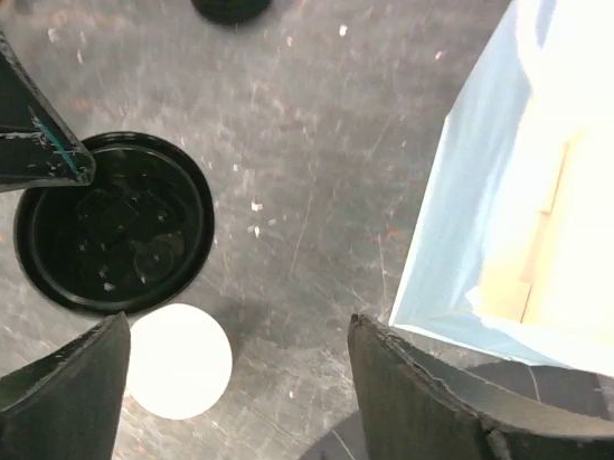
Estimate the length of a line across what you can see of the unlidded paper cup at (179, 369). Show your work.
True size ~ 9.0 cm
Edge pixels: (175, 419), (185, 304)
Size in pixels = sqrt((185 - 175)**2 + (419 - 304)**2) = 115 px
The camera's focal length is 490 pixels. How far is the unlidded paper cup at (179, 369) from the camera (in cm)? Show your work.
Depth = focal length * true size / size in pixels = 490 * 9.0 / 115 = 38.3 cm
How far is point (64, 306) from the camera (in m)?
0.208
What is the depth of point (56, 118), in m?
0.202
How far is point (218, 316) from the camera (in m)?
0.473
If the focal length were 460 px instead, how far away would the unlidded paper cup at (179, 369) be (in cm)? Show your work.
Depth = focal length * true size / size in pixels = 460 * 9.0 / 115 = 36.0 cm
